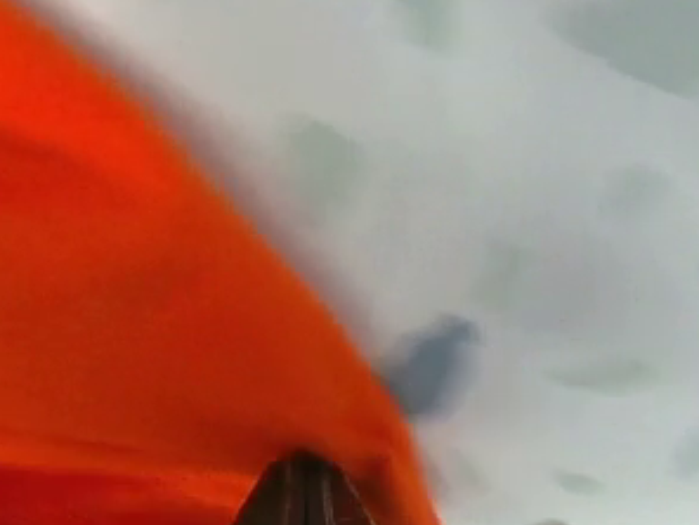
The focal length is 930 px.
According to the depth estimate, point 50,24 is 10.1 cm from the camera.
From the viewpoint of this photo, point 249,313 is 12.5 cm away.
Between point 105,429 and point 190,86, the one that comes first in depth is point 190,86.
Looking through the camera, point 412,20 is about 10.4 cm away.
